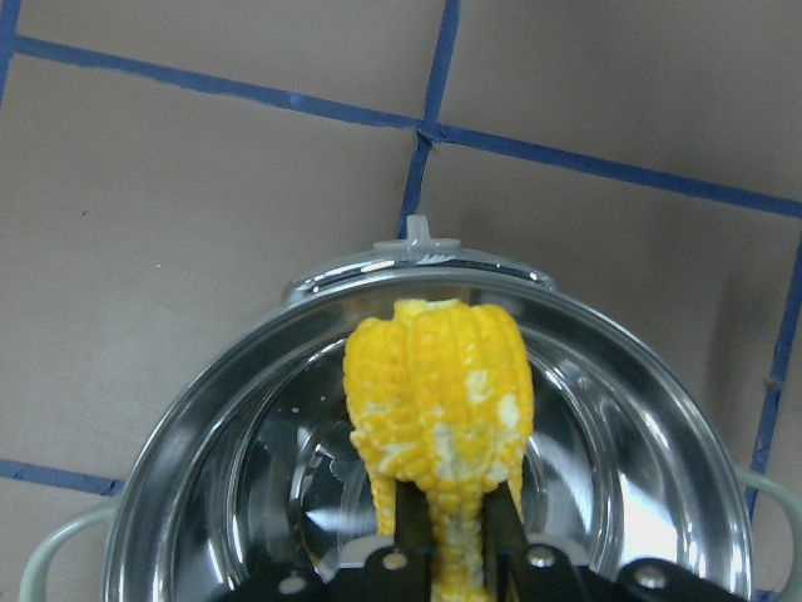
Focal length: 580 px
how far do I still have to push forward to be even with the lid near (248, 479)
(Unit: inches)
3.4 in
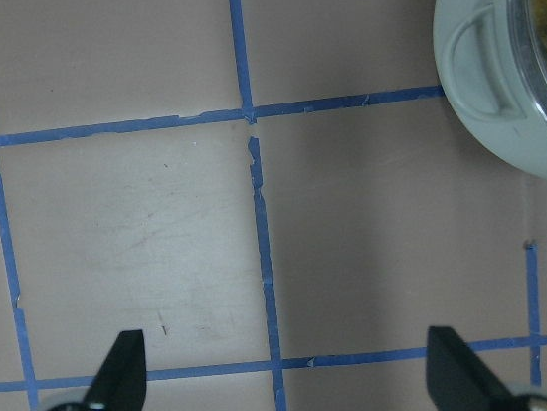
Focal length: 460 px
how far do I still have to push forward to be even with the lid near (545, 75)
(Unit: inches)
4.8 in
